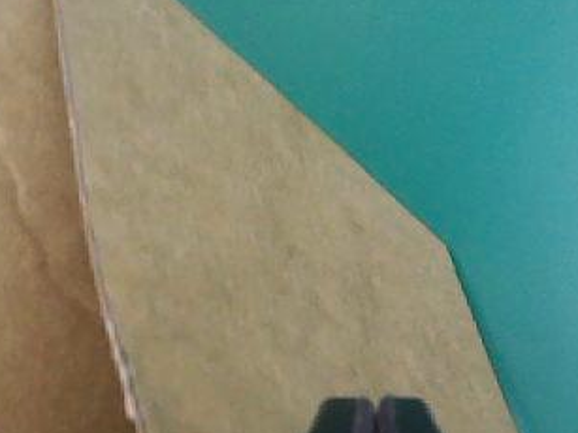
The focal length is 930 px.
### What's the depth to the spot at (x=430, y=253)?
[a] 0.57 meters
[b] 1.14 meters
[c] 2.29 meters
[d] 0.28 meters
[d] 0.28 meters

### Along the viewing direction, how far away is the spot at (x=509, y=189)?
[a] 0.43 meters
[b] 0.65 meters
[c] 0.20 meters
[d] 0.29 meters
[d] 0.29 meters

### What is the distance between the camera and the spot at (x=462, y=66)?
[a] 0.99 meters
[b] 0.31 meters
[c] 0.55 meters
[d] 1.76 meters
[b] 0.31 meters

